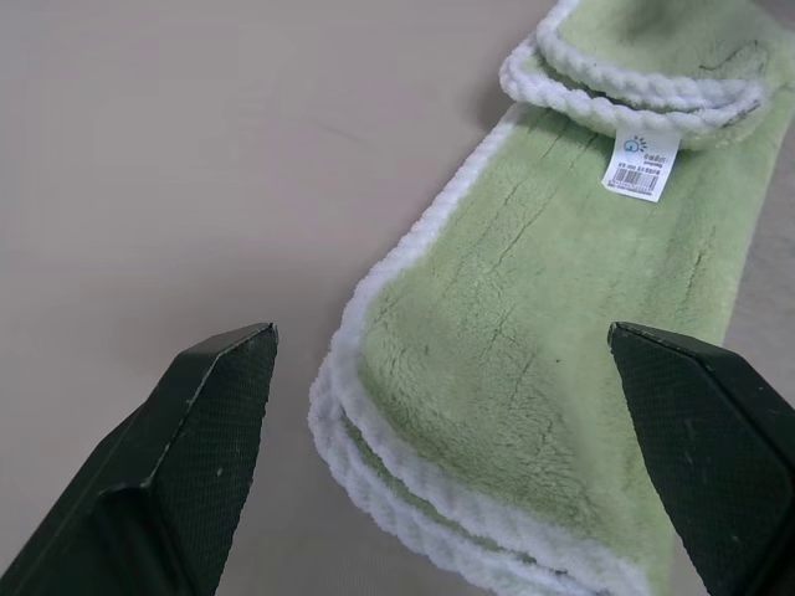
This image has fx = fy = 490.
### From this photo, how wide is the white tag at (644, 154) in cm?
~2.2 cm.

### What distance is the white tag at (644, 154) from the camera at in cm?
~18.8 cm.

